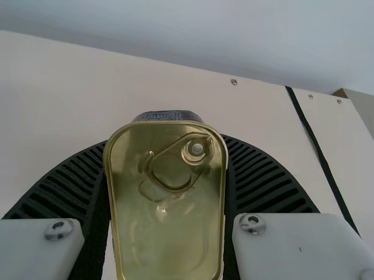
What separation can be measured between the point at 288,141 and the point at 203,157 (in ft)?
1.34

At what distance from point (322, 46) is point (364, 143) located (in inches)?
12.34

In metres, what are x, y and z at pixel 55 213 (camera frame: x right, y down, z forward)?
(-0.046, 0.027, 0.078)

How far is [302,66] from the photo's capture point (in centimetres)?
57.9

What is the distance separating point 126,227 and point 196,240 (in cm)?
3.3

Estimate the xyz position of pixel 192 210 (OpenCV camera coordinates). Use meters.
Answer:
(0.002, 0.034, 0.105)

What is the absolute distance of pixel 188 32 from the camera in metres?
0.40

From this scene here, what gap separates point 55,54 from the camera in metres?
0.30

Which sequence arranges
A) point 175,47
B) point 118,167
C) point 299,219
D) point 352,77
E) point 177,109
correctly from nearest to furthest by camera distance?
point 299,219
point 118,167
point 177,109
point 175,47
point 352,77

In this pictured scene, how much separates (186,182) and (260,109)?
396mm

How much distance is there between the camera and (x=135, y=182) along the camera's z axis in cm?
10.1

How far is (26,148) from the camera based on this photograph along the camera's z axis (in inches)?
9.27

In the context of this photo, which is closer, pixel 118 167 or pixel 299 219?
pixel 299 219

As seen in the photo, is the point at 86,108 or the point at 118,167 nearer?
the point at 118,167

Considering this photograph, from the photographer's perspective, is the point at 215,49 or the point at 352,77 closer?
the point at 215,49

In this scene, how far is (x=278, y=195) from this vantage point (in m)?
0.08

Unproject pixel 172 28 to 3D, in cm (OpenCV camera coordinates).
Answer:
(-2.5, -18.5, 39.0)

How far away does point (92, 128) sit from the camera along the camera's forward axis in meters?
0.28

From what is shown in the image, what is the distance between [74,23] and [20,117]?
0.579ft

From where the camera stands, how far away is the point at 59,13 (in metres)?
0.32

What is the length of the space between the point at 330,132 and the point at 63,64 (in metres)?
0.59

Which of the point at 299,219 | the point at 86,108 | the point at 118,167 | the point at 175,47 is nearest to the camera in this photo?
the point at 299,219

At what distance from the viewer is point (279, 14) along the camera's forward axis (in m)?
0.41
